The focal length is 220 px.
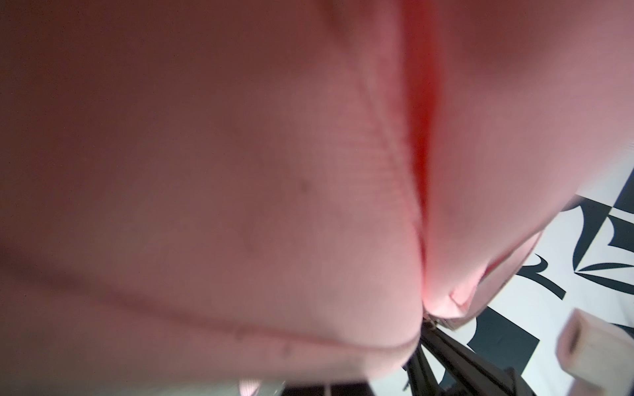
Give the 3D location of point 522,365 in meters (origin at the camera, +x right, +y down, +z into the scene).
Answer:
(0.455, 0.371, 0.501)

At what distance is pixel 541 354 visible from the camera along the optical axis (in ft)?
1.620

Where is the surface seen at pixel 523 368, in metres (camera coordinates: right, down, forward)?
(0.456, 0.375, 0.499)

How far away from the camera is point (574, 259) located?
50.9cm

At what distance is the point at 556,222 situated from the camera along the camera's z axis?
1.761ft

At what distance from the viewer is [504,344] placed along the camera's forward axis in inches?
20.62

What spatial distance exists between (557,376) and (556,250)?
25.2 centimetres

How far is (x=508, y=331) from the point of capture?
527 mm

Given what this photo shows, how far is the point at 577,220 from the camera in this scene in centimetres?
52.3

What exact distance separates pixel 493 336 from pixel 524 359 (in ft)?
0.203

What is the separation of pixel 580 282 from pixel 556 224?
0.413 ft

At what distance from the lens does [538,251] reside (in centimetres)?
53.9

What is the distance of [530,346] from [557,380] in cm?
6.3

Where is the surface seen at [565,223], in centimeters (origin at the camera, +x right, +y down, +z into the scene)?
(58.6, 7.3, 53.0)

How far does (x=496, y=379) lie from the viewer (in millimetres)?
149

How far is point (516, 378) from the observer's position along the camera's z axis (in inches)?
6.23
